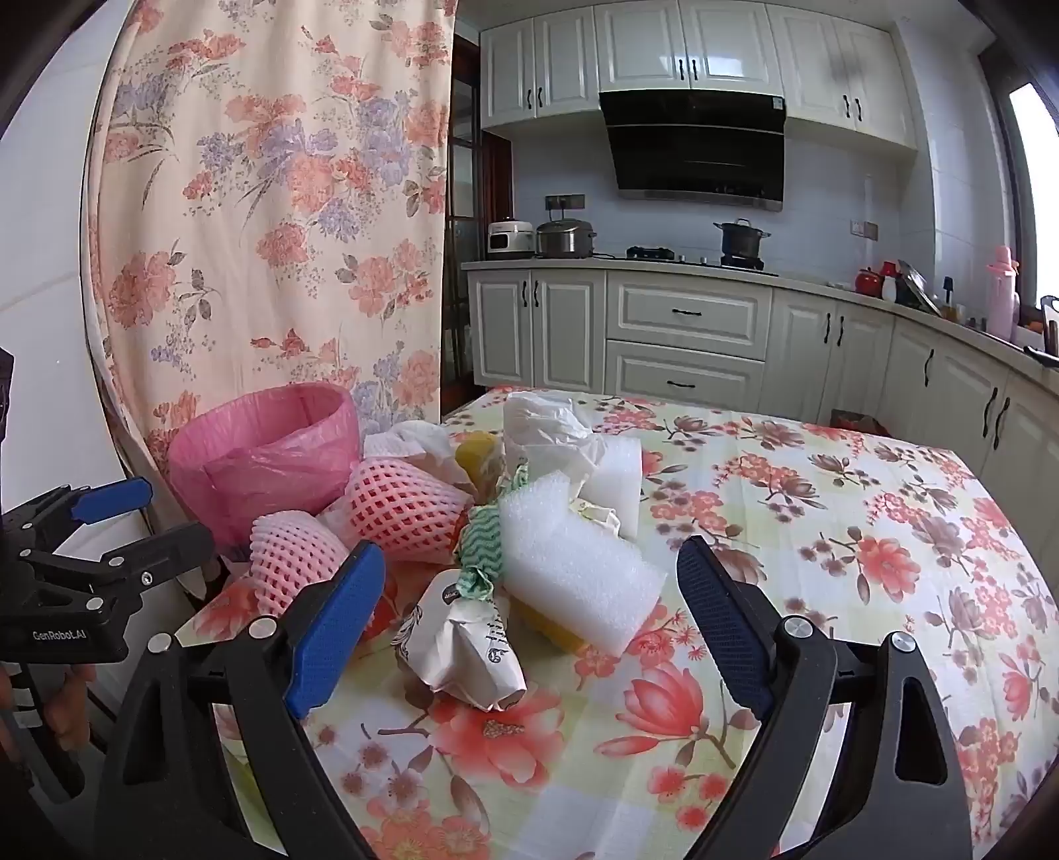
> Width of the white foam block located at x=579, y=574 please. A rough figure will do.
Close to 6 cm.
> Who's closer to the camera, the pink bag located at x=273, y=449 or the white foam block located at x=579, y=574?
Going with the white foam block.
